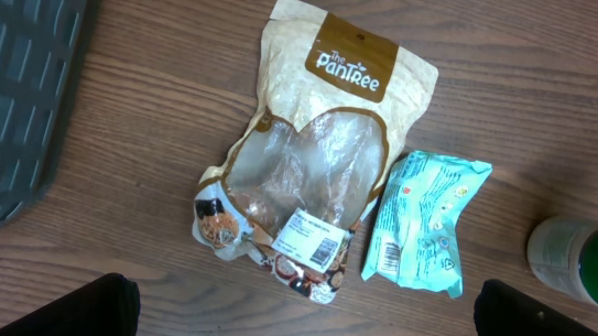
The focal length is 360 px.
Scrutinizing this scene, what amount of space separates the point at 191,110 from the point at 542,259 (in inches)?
12.87

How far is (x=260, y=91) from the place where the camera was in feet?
0.95

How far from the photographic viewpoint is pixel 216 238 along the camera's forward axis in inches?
10.65

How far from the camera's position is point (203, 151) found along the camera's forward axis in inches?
12.02

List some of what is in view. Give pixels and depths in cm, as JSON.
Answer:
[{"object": "pouch", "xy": [325, 158], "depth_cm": 28.1}]

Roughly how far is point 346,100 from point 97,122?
0.679 feet

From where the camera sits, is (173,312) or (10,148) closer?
(10,148)

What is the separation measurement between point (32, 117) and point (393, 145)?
0.855 ft

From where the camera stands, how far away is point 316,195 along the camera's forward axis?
0.28m

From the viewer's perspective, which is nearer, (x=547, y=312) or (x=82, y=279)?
(x=547, y=312)

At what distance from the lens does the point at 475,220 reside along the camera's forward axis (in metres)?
0.32

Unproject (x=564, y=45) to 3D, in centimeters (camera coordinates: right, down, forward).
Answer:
(25.1, -11.5, 33.0)

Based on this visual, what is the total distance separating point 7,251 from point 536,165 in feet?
1.53

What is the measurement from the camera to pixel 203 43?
0.31m

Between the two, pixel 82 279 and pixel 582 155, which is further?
pixel 582 155

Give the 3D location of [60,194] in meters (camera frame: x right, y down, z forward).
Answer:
(-0.198, 0.022, 0.296)

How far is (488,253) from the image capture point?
0.32 metres

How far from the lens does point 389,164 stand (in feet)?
0.99
